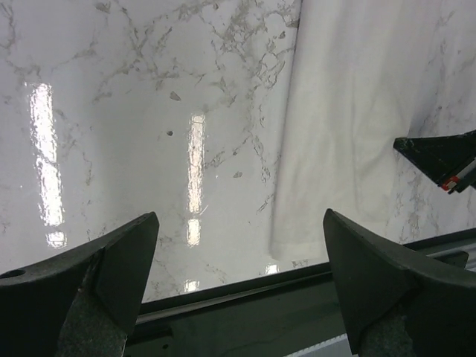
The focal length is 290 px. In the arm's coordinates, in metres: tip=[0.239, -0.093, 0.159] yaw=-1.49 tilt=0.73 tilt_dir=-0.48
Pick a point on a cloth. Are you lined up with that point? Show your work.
Cloth: pixel (361, 59)
Spot straight below the gripper: (173, 160)
Offset right in the image ≈ 0.230 m
Offset up in the image ≈ 0.102 m
Image right, in the arm's axes = (cos(yaw), sin(yaw)) = (cos(-1.49), sin(-1.49)) = (0.081, -0.997)
Image up, in the arm's axes = (-sin(yaw), cos(yaw)) = (0.997, 0.081)
Move = offset right × image right + offset up × image up = 0.230 × (0.081, -0.997) + 0.102 × (0.997, 0.081) = (0.120, -0.221) m
New position = tip + move = (0.239, -0.093) + (0.120, -0.221) = (0.359, -0.314) m
Length of the move = √(0.120² + (-0.221)²) = 0.251 m
Lined up (within 0.02 m)? 0.251 ≥ 0.02, so no
